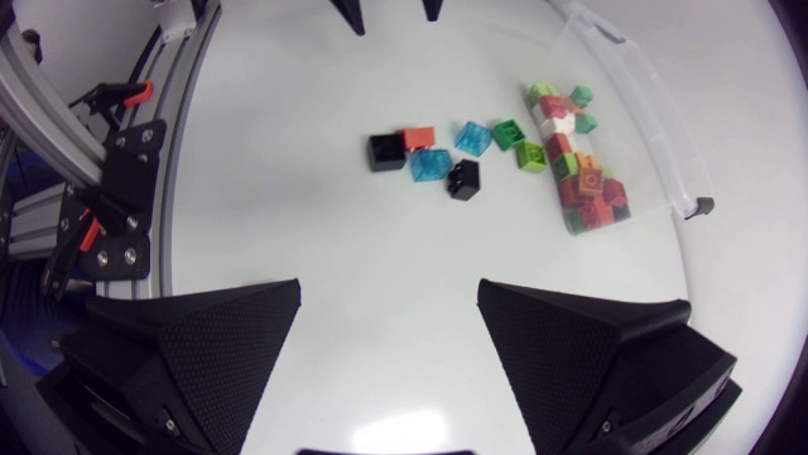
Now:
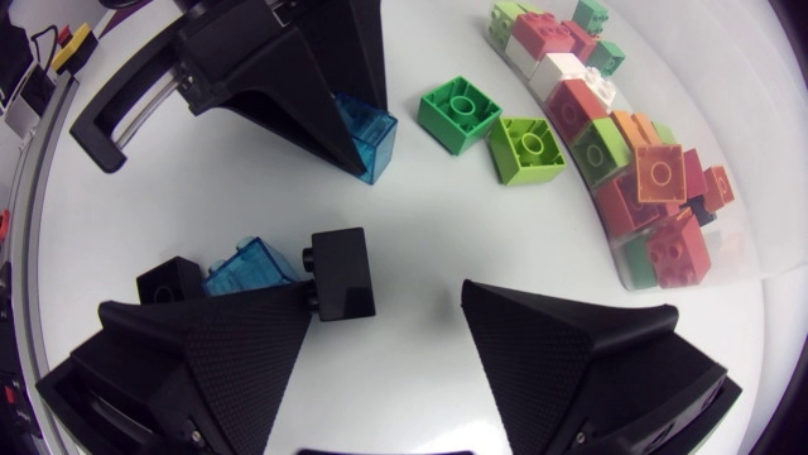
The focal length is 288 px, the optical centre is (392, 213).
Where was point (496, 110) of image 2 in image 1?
[523, 137]
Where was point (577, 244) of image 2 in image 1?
[547, 203]
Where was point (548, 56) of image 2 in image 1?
[552, 118]
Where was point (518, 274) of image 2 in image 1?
[521, 204]
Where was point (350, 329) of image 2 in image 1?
[459, 203]
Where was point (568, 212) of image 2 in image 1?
[545, 189]
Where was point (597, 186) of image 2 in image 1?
[560, 182]
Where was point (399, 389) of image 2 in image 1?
[475, 233]
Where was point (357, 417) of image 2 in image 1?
[458, 242]
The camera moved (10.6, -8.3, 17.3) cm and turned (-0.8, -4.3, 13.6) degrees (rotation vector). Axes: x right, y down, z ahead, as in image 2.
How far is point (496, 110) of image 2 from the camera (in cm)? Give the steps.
Same point in image 1: (523, 137)
Lens distortion: too large to triangulate
Depth: about 13.9 cm
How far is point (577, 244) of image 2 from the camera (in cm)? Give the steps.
Same point in image 1: (547, 203)
Lens distortion: too large to triangulate
Depth: about 13.8 cm
